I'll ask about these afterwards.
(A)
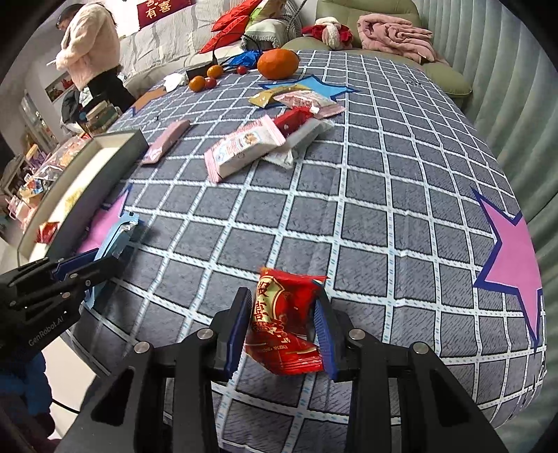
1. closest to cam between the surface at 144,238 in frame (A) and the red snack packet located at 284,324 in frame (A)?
The red snack packet located at 284,324 in frame (A)
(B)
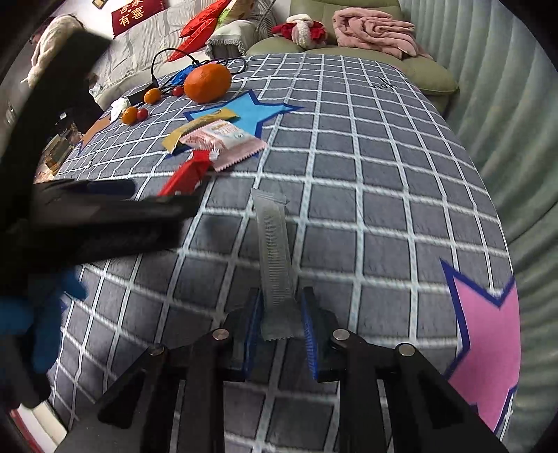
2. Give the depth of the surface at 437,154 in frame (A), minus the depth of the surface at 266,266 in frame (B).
54mm
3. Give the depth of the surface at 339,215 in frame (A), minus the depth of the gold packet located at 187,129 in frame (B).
-46mm
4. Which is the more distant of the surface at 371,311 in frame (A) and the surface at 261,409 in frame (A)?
The surface at 371,311 in frame (A)
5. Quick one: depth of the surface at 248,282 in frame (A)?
141mm
